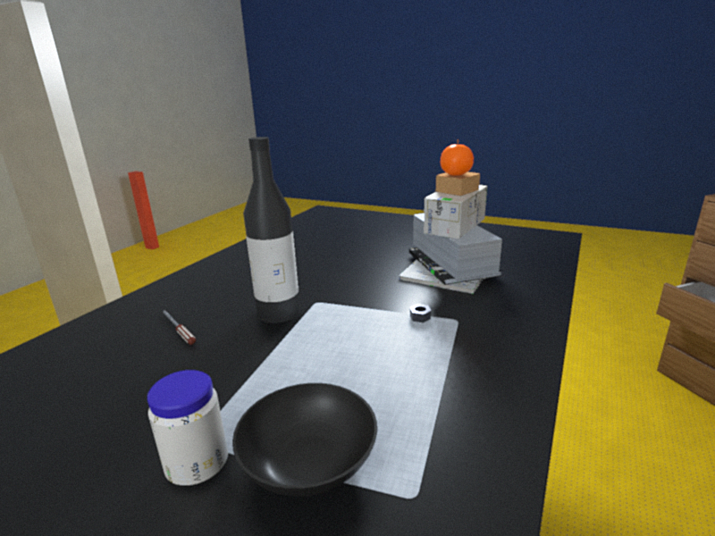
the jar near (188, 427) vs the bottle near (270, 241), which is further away the bottle
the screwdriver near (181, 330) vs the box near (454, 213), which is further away the box
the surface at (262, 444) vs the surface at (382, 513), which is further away the surface at (262, 444)
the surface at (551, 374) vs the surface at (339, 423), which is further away the surface at (551, 374)
